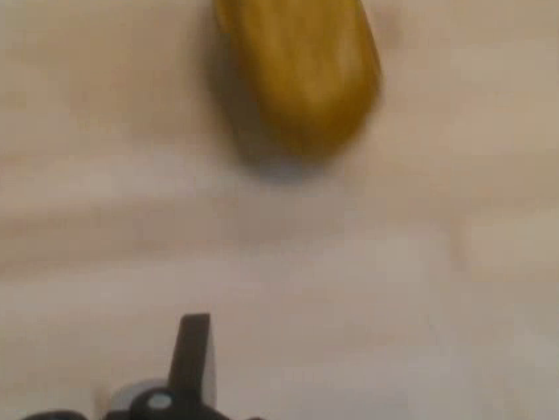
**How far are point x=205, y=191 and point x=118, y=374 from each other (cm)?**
roughly 8.4 centimeters

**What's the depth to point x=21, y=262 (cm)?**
roughly 33.1 centimeters

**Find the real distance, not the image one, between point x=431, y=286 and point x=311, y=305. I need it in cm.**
roughly 5.0 centimeters

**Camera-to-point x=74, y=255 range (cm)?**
roughly 33.2 centimeters

